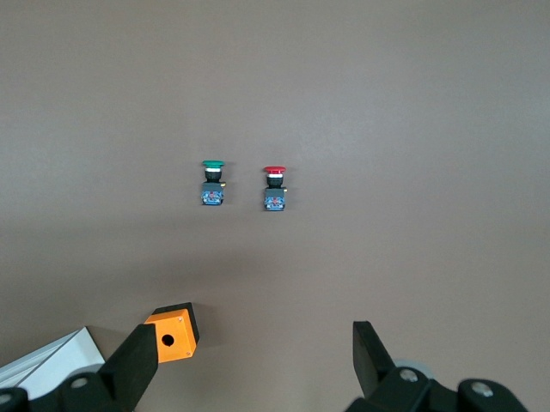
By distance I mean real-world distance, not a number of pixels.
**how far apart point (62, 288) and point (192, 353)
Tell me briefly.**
approx 284 millimetres

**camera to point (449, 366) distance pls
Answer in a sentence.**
It's about 657 millimetres away.

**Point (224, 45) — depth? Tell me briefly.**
About 578 millimetres.

